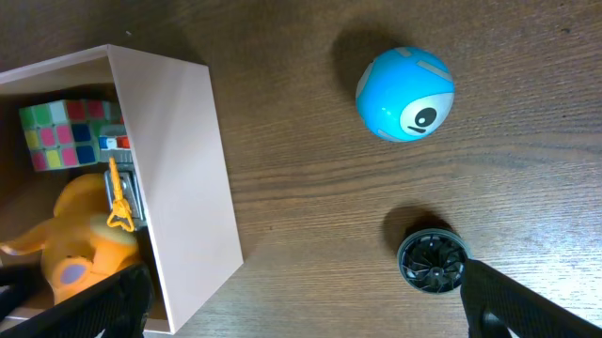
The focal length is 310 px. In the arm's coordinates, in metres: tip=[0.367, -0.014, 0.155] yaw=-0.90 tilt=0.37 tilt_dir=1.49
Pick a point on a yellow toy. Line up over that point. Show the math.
Yellow toy: at (90, 250)
Going straight down, the gripper lands at: (354, 176)
Error right in the image ≈ -0.183 m
Error up in the image ≈ -0.051 m
Image right, in the arm's axes = (cos(yaw), sin(yaw)) = (cos(-0.90), sin(-0.90)) = (0.622, -0.783)
Image up, in the arm's axes = (-sin(yaw), cos(yaw)) = (0.783, 0.622)
Move = error right × image right + error up × image up = -0.183 × (0.622, -0.783) + (-0.051) × (0.783, 0.622) = (-0.154, 0.112) m
New position = tip + move = (0.367, -0.014) + (-0.154, 0.112) = (0.213, 0.098) m
Length of the move = √((-0.154)² + 0.112²) = 0.190 m
Lined up already (within 0.02 m)? 0.190 ≥ 0.02, so no
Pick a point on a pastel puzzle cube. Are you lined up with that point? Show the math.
Pastel puzzle cube: at (63, 123)
Going straight down, the gripper lands at: (354, 176)
Error right in the image ≈ -0.235 m
Error up in the image ≈ 0.041 m
Image right, in the arm's axes = (cos(yaw), sin(yaw)) = (cos(-0.90), sin(-0.90)) = (0.622, -0.783)
Image up, in the arm's axes = (-sin(yaw), cos(yaw)) = (0.783, 0.622)
Move = error right × image right + error up × image up = -0.235 × (0.622, -0.783) + 0.041 × (0.783, 0.622) = (-0.114, 0.210) m
New position = tip + move = (0.367, -0.014) + (-0.114, 0.210) = (0.253, 0.196) m
Length of the move = √((-0.114)² + 0.210²) = 0.239 m
Lined up (within 0.02 m)? 0.239 ≥ 0.02, so no
